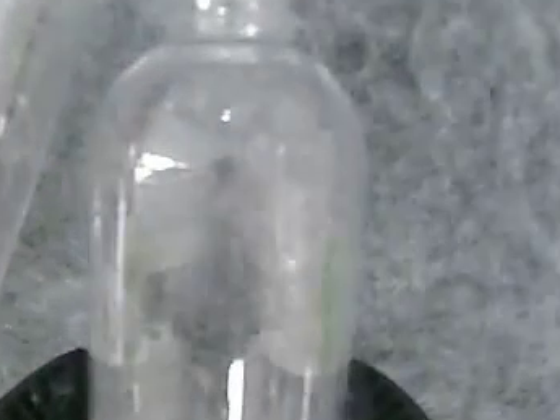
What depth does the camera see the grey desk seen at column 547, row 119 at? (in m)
0.138 m
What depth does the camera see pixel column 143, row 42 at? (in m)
0.124 m
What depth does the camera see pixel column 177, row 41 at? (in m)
0.123 m
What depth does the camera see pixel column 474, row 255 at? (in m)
0.142 m
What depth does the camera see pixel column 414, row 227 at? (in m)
0.138 m
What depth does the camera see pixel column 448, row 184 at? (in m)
0.138 m
